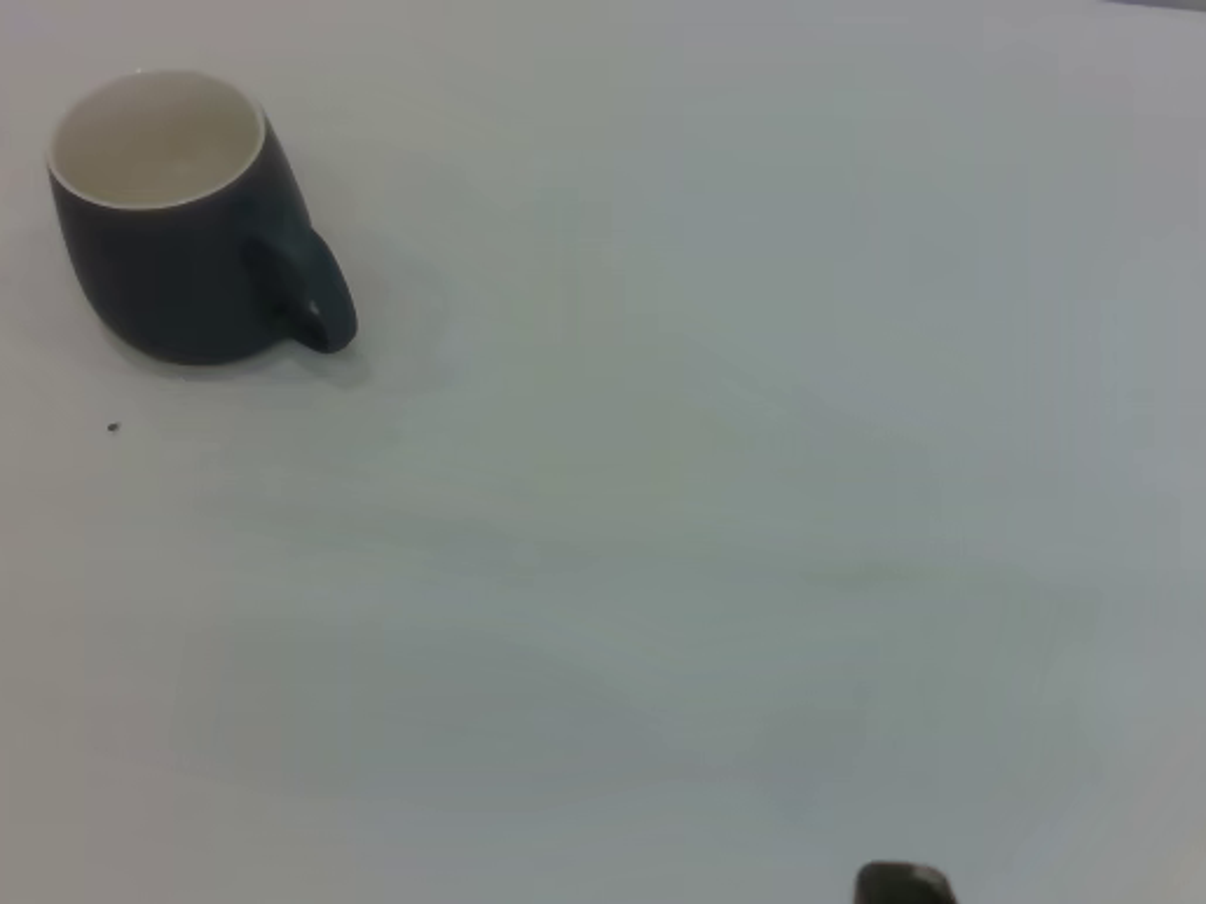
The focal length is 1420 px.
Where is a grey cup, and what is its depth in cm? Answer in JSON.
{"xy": [172, 268], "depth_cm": 54.1}
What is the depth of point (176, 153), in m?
0.557
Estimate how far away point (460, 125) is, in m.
0.681
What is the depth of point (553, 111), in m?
0.687
